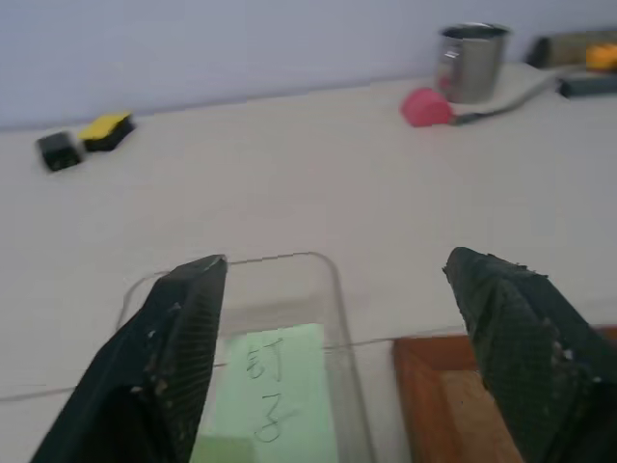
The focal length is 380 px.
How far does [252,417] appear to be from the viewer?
0.590ft

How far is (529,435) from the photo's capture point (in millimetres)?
69

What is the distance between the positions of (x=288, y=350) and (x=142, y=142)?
0.393 meters

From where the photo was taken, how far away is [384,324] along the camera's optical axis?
0.744 ft

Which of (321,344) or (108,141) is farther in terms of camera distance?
(108,141)

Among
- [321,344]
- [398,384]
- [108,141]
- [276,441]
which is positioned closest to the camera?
[276,441]

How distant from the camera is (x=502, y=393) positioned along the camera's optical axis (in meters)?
0.077

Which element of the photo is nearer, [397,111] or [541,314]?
[541,314]

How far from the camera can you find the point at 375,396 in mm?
192

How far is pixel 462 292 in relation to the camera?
9.5 centimetres

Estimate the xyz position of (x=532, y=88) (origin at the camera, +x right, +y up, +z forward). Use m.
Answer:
(0.295, 0.193, 0.497)

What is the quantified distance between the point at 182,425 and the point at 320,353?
0.150 meters

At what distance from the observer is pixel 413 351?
196 millimetres

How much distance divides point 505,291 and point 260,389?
0.149 meters

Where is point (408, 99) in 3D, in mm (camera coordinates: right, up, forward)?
(120, 163, 461)

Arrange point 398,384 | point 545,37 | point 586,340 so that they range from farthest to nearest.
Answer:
point 545,37 → point 398,384 → point 586,340

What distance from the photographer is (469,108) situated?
46.5cm

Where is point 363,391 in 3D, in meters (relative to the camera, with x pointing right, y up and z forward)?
(0.028, -0.080, 0.193)

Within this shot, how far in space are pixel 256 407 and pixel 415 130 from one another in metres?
0.358

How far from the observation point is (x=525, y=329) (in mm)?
68

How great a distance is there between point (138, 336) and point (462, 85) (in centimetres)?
50.1

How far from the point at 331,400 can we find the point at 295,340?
43 millimetres

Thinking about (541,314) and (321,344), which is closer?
(541,314)
